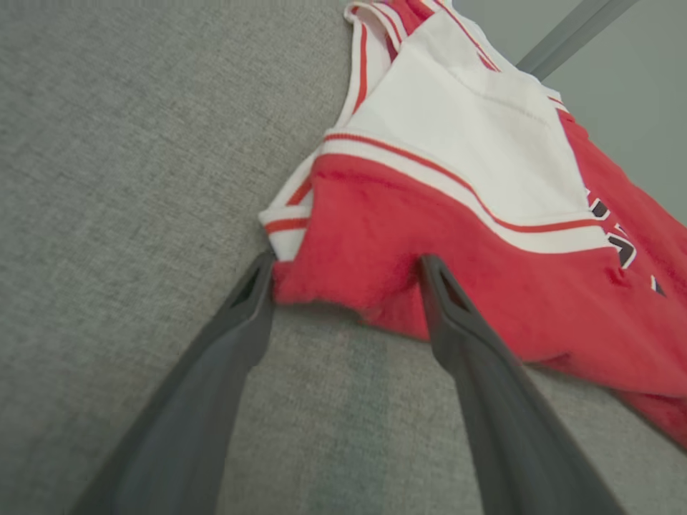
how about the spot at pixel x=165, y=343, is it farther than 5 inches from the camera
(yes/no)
no

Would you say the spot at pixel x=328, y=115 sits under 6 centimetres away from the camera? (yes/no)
no

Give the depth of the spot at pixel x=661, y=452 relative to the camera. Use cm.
About 15.4 centimetres from the camera.

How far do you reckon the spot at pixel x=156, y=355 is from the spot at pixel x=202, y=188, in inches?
It's about 1.8 inches.

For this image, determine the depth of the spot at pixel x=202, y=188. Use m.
I'd say 0.097 metres.

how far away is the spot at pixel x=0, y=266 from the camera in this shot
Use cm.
The camera is 7.0 centimetres from the spot at pixel x=0, y=266.

